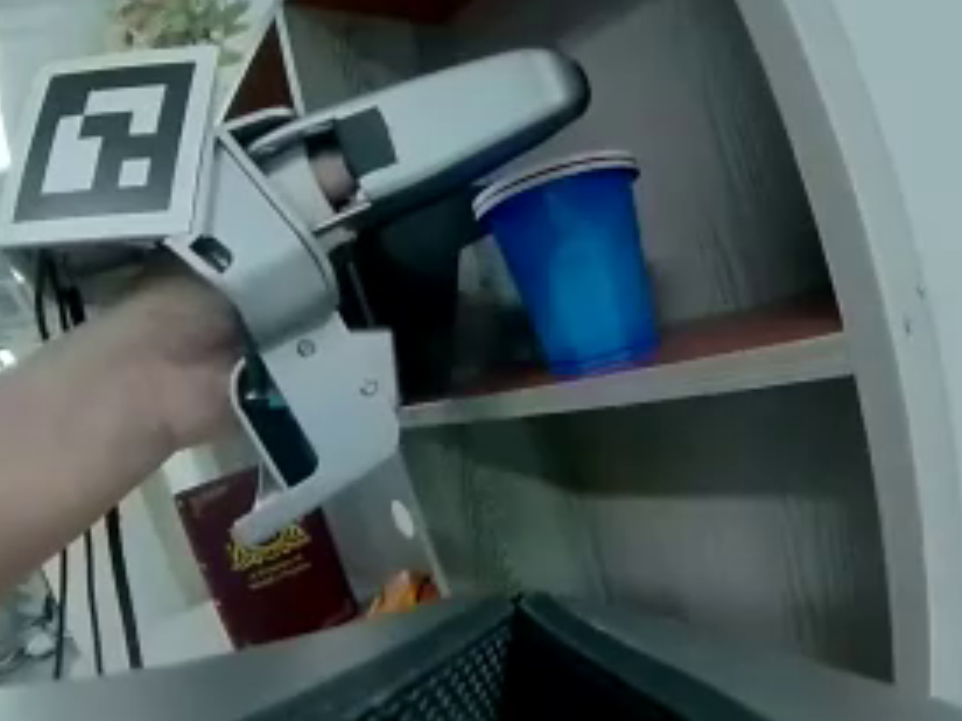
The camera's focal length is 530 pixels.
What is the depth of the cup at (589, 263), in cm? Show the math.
Physical size ≈ 5.5 cm
Opposite edges: (511, 283), (640, 251)
Apparent size = √((640 − 511)² + (283 − 251)²) = 133 px
Depth = focal length × physical size / apparent size = 530 × 5.5 / 133 = 21.9 cm
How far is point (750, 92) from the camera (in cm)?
24.2
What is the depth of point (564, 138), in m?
0.328
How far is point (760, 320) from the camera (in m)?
0.203
